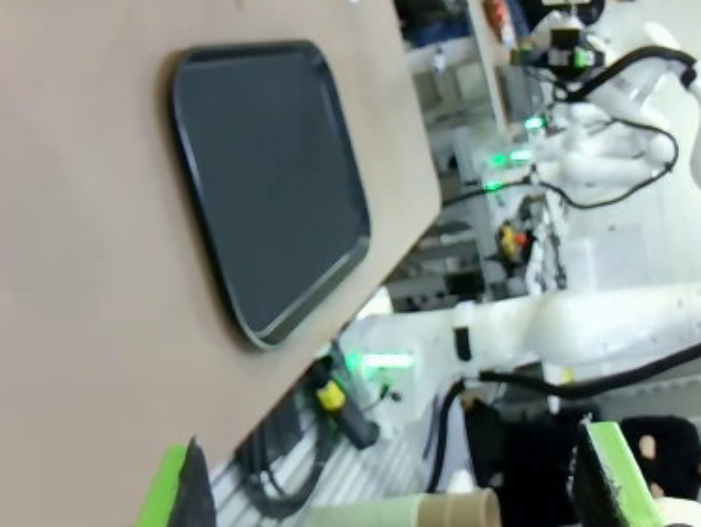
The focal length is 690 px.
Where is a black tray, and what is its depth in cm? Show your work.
Pixel: (257, 115)
Edge pixels: (238, 45), (309, 311)
Size in the image = sqrt((309 - 238)^2 + (311 - 45)^2) = 275 px
Actual size ≈ 26.1 cm
Depth = focal length * actual size / size in the image = 690 * 26.1 / 275 = 65.5 cm
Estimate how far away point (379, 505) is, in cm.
83.1
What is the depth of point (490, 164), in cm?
264.4
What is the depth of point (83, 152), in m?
0.42
